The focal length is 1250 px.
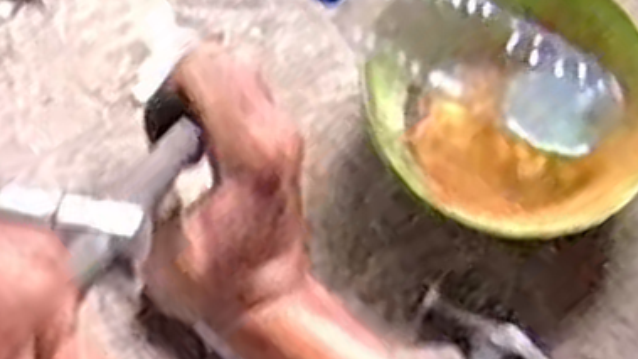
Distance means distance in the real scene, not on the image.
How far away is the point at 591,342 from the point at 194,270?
0.403 meters

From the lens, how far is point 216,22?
879 millimetres

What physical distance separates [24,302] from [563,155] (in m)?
0.603

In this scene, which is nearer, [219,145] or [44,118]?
[219,145]

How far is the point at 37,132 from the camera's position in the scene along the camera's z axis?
839 millimetres

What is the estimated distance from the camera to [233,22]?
88.2 cm

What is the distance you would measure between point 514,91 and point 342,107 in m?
0.113

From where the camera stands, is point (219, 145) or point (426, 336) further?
point (426, 336)

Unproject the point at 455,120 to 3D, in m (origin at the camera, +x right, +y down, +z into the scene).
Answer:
(0.090, -0.039, 0.841)

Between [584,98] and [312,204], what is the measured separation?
0.613 ft

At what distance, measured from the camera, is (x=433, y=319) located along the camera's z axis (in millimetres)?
793

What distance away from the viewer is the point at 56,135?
2.751 feet

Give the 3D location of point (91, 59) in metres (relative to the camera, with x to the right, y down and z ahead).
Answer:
(-0.159, -0.083, 0.866)

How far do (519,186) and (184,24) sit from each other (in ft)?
0.835

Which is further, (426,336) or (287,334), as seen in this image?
(426,336)

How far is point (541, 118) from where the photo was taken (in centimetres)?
81.5

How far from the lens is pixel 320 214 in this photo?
82.9 cm

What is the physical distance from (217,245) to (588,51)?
41.9 centimetres

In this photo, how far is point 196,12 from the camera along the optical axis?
88.0cm

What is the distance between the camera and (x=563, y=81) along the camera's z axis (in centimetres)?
79.6

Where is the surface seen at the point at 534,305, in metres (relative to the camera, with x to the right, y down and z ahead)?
(0.136, 0.080, 0.815)
